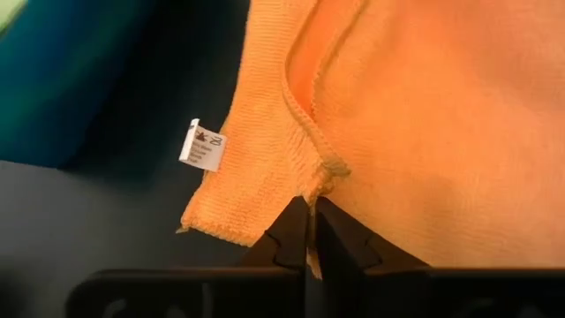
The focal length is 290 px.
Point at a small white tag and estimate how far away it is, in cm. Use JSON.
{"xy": [205, 142], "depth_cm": 15.5}
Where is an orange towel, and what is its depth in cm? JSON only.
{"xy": [397, 117], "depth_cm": 13.3}
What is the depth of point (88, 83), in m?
0.212
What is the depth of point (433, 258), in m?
0.112
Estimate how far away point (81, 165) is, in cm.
20.9
